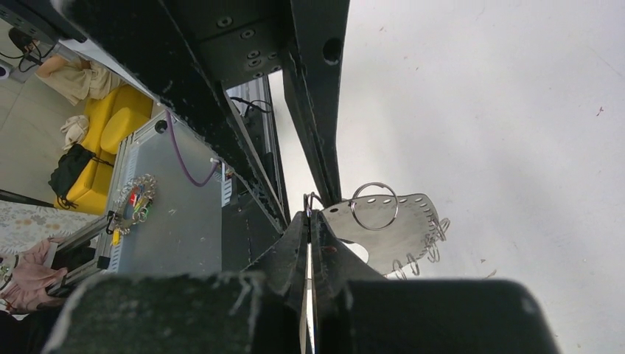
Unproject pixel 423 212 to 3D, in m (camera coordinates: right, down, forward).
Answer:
(0.062, 0.018, 0.178)

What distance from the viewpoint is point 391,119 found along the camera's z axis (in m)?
0.484

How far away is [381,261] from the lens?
183 millimetres

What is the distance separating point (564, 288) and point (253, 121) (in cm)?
55.9

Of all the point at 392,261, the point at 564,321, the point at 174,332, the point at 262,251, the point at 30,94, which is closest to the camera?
the point at 174,332

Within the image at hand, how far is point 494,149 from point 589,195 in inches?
4.09

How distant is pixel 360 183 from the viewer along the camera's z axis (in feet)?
1.535

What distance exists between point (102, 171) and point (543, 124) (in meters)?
2.564

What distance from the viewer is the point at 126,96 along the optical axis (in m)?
2.524

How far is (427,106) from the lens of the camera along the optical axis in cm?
46.1

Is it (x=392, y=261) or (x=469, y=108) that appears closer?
(x=392, y=261)

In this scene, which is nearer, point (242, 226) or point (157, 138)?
point (242, 226)

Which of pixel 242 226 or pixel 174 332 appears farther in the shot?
pixel 242 226

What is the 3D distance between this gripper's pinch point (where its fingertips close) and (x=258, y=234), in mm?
400

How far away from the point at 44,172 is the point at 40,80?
78.6 centimetres

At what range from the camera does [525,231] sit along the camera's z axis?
0.334 metres

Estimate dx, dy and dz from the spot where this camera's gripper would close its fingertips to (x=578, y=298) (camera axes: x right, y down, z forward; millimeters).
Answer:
(247, 92, 142)

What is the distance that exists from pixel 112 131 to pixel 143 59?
102.85 inches

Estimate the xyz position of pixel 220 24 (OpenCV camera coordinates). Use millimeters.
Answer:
(-31, -53, 108)

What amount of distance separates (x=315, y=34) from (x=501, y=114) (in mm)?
379

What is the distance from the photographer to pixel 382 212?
0.536ft

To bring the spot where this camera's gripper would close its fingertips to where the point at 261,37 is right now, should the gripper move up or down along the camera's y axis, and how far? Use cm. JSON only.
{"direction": "up", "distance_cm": 7.0}

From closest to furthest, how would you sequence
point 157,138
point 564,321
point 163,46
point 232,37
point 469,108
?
point 163,46
point 232,37
point 564,321
point 469,108
point 157,138

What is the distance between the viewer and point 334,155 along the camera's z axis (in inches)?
5.39

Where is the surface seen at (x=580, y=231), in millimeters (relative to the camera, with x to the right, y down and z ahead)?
(263, 51, 310)

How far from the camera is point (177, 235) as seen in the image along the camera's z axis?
25.74 inches

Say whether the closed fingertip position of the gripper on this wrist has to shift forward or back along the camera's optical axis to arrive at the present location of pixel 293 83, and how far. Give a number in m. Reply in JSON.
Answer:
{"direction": "back", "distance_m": 0.024}
